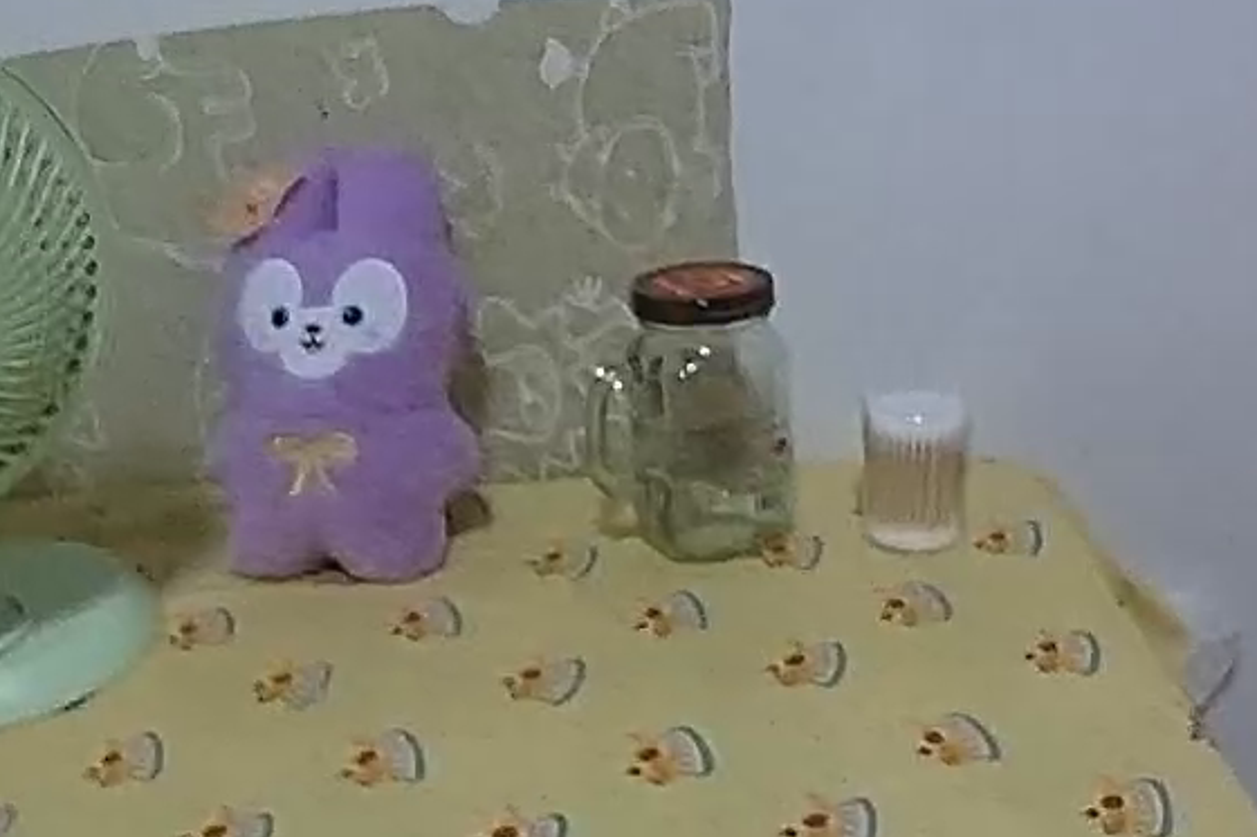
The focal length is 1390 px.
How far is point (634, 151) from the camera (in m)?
0.74
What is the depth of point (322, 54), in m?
0.72
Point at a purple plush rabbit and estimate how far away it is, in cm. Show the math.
Position in the image: (342, 454)
Endpoints: (347, 149), (347, 571)
Apparent size = 571 − 149 = 422 px
Actual size ≈ 22.4 cm
Depth = focal length × actual size ÷ apparent size = 1390 × 22.4 ÷ 422 = 73.8 cm
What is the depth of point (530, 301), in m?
0.78
